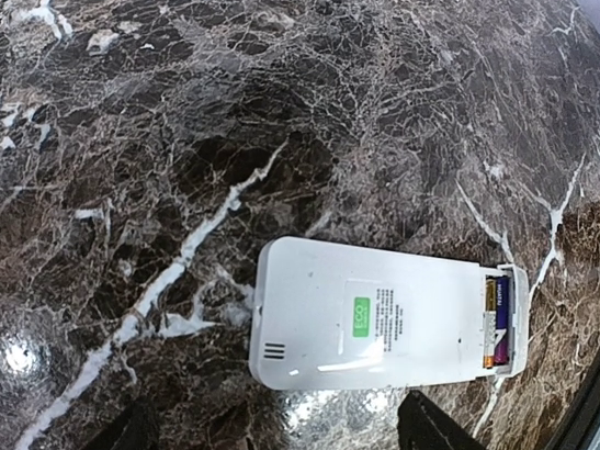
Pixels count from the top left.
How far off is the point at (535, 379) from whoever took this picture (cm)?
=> About 18.6 cm
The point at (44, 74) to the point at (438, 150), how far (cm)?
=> About 19.8 cm
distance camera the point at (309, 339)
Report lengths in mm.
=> About 126 mm
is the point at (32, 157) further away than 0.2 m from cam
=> Nope
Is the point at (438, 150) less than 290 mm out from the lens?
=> Yep
